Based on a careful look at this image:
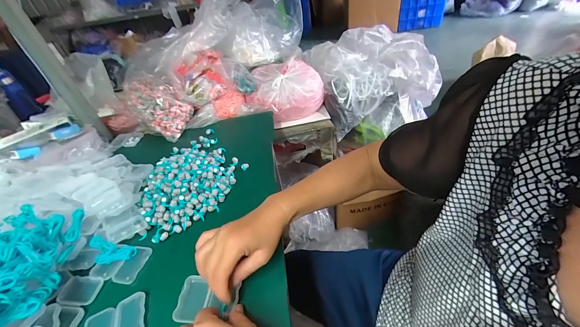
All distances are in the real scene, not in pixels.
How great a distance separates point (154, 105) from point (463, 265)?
2.238ft

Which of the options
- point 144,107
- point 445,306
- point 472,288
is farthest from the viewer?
point 144,107

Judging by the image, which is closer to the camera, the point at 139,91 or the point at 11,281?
the point at 11,281

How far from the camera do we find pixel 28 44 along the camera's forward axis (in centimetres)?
52.3

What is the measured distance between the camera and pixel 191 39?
2.241 feet

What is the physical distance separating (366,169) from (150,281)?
37.2 centimetres

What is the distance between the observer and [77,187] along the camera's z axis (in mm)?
439

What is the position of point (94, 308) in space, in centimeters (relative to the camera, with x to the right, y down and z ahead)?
(-26.7, 19.8, 34.0)

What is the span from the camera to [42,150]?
0.605 m

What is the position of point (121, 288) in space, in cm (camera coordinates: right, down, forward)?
(-24.5, 18.1, 36.1)

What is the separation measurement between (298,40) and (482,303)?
104.6 cm

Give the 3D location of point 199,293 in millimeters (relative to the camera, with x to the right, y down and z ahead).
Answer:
(-121, 173, 332)

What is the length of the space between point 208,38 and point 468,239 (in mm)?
780

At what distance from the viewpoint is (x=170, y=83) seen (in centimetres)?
63.5

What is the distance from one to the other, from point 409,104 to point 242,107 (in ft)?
2.005

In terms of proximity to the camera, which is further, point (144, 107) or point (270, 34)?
point (270, 34)

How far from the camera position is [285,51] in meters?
1.032

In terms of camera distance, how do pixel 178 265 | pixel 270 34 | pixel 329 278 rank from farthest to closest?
pixel 270 34 → pixel 329 278 → pixel 178 265

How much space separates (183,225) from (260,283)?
173 mm

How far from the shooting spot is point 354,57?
83.6 centimetres

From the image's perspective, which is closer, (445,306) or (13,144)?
(445,306)

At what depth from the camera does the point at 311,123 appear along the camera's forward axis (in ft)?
2.540

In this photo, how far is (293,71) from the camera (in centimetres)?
75.1
